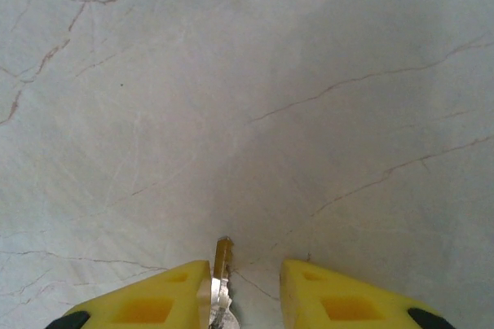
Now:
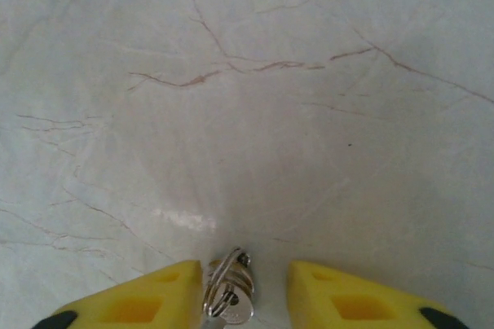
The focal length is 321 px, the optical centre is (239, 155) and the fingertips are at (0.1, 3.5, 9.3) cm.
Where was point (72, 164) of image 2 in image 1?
out of view
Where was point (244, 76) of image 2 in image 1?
[35, 82]
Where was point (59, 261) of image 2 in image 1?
[33, 312]
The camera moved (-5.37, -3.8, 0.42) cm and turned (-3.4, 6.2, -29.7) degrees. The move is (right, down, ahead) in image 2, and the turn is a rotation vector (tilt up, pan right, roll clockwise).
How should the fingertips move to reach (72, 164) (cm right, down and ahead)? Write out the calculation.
Same point in image 1: out of view, so can't triangulate
Estimated depth: about 11.3 cm
Right of the camera = (x - centre x) * depth / focal length = (72 - 239) * 11.3 / 321 = -5.9 cm
Down from the camera = (y - centre y) * depth / focal length = (164 - 155) * 11.3 / 321 = 0.3 cm
From the fingertips = (right, down, depth) - fingertips = (-5.9, 0.3, 11.3) - (0.1, 3.5, 9.3) = (-6.0, -3.2, 2.0) cm
Between the fingers? no
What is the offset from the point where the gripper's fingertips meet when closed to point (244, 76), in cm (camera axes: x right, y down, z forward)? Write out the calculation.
Same point in image 1: (35, 82)
Lens distortion: small
Corrected for the turn = (35, 82) rotated by (3.4, -6.2, 29.7) degrees = (54, -54)
Parallax in x = 54 - 244 = -190 px
Pixels from centre = 54 - 239 = -185 px
Depth = (focal length * move right - pixels from centre * move ahead) / parallax = (321 * (-5.37) - (-185) * 0.42) / (-190) = (-1723.77 - (-77.7)) / (-190) = -1646.07 / (-190) = 8.7 cm
Right of the camera = (x - centre x) * depth / focal length = (244 - 239) * 8.7 / 321 = 0.1 cm
Down from the camera = (y - centre y) * depth / focal length = (76 - 155) * 8.7 / 321 = -2.1 cm
From the fingertips = (right, down, depth) - fingertips = (0.1, -2.1, 8.7) - (0.1, 3.5, 9.3) = (0.0, -5.6, -0.6) cm
Between the fingers? no
